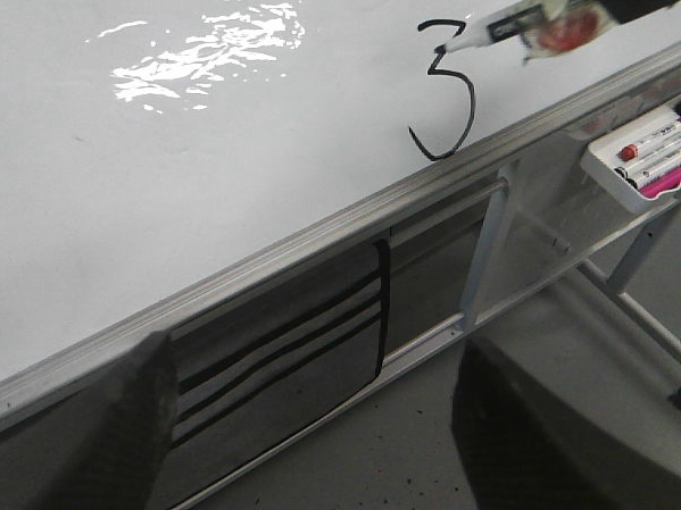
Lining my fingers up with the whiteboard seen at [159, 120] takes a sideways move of 8.4 cm to the left.
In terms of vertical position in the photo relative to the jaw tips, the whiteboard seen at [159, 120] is further up.
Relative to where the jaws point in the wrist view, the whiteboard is 1.1 cm up.
